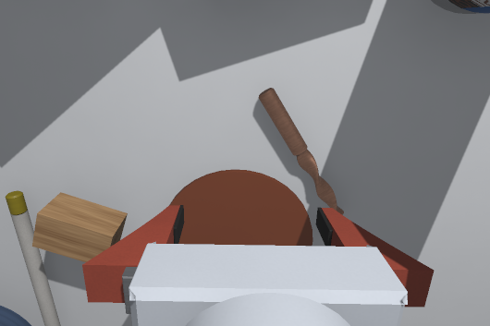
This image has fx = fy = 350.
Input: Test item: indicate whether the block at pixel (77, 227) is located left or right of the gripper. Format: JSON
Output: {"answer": "left"}
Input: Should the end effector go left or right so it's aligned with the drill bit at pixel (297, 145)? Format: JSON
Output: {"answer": "right"}
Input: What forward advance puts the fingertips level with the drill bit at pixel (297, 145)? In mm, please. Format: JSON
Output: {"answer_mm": 36}
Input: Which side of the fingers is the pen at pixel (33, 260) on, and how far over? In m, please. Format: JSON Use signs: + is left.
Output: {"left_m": 0.15}
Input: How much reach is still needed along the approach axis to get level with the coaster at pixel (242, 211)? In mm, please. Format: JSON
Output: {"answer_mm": 45}
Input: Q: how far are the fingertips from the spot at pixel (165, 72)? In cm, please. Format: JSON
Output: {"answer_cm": 9}
